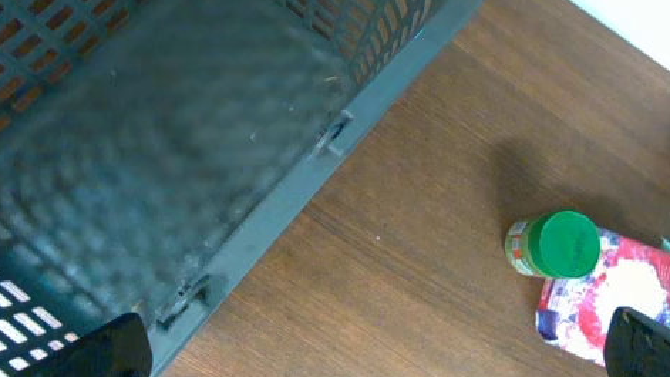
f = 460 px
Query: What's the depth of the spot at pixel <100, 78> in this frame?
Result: approximately 47.5 centimetres
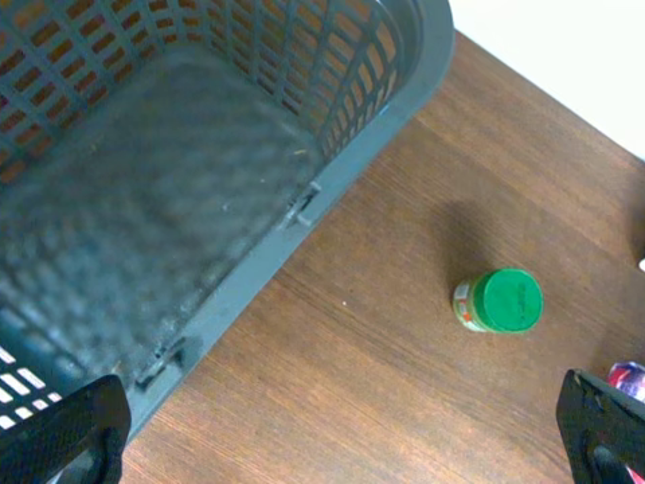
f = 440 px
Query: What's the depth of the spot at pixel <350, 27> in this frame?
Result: approximately 34.7 centimetres
